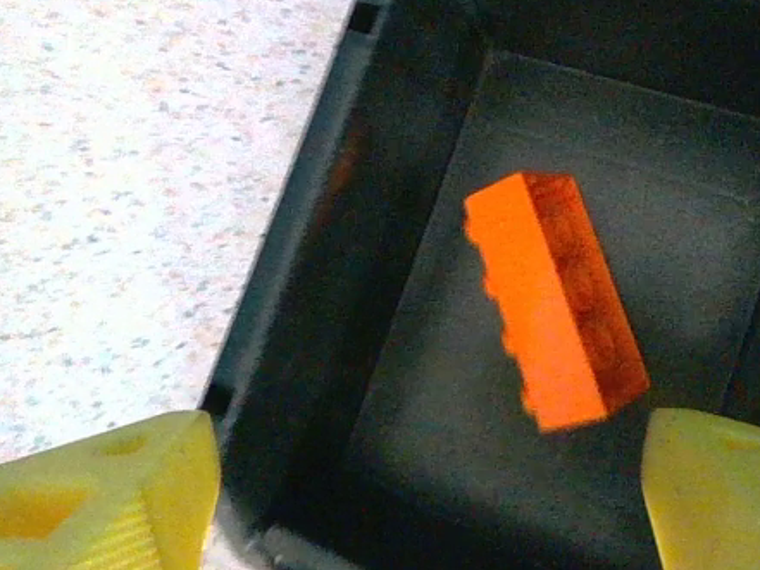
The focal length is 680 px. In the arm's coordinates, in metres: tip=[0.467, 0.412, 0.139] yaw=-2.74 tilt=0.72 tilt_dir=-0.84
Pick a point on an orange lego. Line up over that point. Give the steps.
Orange lego: at (555, 300)
Spot straight below the gripper: (518, 398)
Error right in the image ≈ 0.011 m
Error up in the image ≈ 0.024 m
Image right, in the arm's axes = (cos(yaw), sin(yaw)) = (cos(-2.74), sin(-2.74)) = (-0.920, -0.391)
Image up, in the arm's axes = (-sin(yaw), cos(yaw)) = (0.391, -0.920)
Move = error right · image right + error up · image up = 0.011 · (-0.920, -0.391) + 0.024 · (0.391, -0.920) = (-0.001, -0.026) m
Target = tip + move = (0.467, 0.412) + (-0.001, -0.026) = (0.466, 0.386) m
Length of the move = √((-0.001)² + (-0.026)²) = 0.026 m
Lined up before moving (within 0.02 m)? 0.026 ≥ 0.02, so no
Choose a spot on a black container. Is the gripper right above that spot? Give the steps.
Black container: at (297, 274)
Spot straight below the gripper: (518, 398)
Error right in the image ≈ -0.041 m
Error up in the image ≈ 0.028 m
Image right, in the arm's axes = (cos(yaw), sin(yaw)) = (cos(-2.74), sin(-2.74)) = (-0.920, -0.391)
Image up, in the arm's axes = (-sin(yaw), cos(yaw)) = (0.391, -0.920)
Move = error right · image right + error up · image up = -0.041 · (-0.920, -0.391) + 0.028 · (0.391, -0.920) = (0.049, -0.010) m
Target = tip + move = (0.467, 0.412) + (0.049, -0.010) = (0.516, 0.402) m
Length of the move = √(0.049² + (-0.010)²) = 0.050 m
Lined up (within 0.02 m)? 0.050 ≥ 0.02, so no
